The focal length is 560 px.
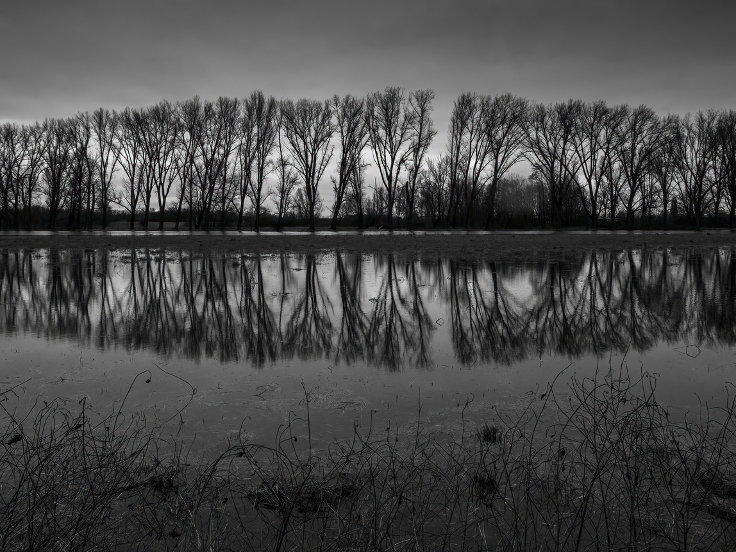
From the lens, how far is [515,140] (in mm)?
59614

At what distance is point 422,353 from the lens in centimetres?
840

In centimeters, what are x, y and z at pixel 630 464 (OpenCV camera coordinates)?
(203, 146, 445)

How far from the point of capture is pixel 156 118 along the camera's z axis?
58625 millimetres

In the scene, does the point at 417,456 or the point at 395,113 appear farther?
the point at 395,113

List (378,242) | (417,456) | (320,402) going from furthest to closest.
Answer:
(378,242), (320,402), (417,456)

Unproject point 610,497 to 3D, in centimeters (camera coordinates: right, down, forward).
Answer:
(172, 158, 409)

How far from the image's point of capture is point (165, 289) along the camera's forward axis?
1568cm

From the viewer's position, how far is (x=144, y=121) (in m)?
58.9

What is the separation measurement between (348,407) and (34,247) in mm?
36924

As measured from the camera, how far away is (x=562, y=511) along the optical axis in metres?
3.85

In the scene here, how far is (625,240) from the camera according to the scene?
1579 inches

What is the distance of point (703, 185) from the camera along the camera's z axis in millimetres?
68038

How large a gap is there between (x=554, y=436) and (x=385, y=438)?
147cm

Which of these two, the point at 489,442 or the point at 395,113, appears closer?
the point at 489,442

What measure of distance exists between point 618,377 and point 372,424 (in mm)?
3390

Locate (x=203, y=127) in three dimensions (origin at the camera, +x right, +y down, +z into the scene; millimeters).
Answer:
(-17400, -15686, 58497)

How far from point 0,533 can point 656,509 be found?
4.14m

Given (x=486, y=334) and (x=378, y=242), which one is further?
(x=378, y=242)

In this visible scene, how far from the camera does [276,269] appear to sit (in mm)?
21930

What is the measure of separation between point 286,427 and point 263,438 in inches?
9.7

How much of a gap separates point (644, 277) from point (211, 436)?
55.6 feet

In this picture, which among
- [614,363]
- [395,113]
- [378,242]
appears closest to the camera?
[614,363]
